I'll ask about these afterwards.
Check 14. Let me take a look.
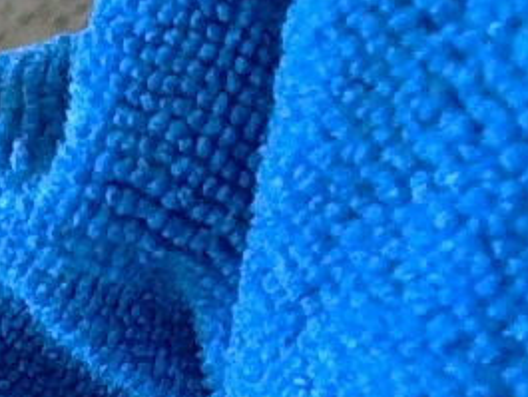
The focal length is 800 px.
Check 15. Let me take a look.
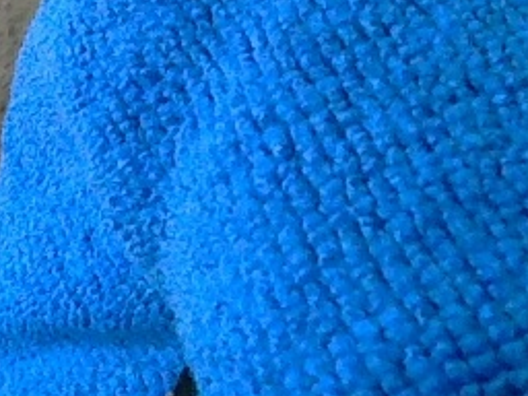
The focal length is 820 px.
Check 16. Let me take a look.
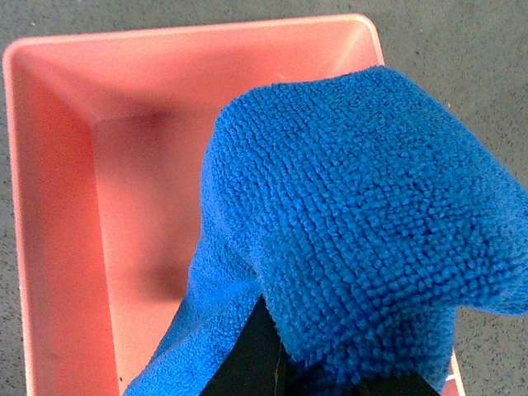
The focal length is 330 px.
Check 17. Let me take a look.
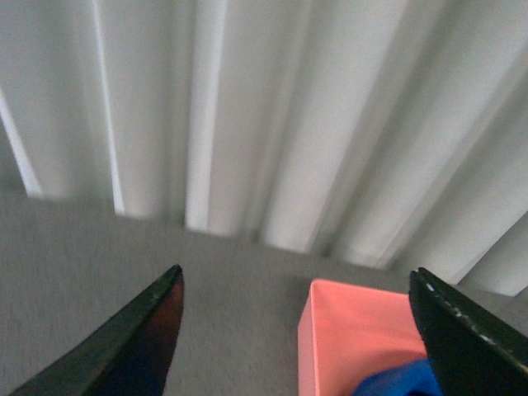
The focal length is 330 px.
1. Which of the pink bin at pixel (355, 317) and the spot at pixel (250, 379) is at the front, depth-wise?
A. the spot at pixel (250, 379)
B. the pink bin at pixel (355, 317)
A.
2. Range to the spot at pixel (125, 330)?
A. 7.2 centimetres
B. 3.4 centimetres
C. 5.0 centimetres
A.
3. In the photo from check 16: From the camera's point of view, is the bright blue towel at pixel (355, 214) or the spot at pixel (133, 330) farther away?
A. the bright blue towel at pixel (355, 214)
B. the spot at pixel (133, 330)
B.
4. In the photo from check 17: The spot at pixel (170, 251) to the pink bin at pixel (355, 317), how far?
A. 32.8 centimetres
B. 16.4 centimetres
A.
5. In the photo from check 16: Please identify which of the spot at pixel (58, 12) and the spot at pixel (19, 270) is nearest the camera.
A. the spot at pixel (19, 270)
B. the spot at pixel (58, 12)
A.
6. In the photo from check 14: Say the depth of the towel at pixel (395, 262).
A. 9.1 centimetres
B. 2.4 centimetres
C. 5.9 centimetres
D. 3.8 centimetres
C.
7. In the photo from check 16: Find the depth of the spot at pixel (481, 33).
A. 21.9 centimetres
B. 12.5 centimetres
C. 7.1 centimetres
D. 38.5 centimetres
D.
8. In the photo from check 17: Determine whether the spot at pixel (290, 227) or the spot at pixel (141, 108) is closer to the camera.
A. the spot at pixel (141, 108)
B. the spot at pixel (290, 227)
A.
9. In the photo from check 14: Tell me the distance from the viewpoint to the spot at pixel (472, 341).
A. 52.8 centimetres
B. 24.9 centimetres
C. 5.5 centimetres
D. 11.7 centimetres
C.
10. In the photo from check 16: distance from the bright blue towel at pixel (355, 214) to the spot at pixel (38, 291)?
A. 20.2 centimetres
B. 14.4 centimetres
A.
